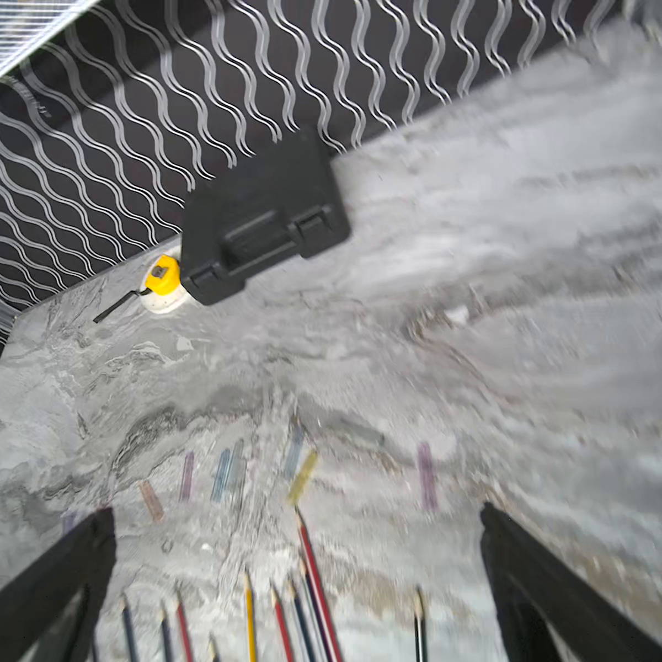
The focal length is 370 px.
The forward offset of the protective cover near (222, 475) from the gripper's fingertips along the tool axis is 23 centimetres.
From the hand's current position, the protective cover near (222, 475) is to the left.
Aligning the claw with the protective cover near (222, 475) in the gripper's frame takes 9 centimetres left and 23 centimetres down.
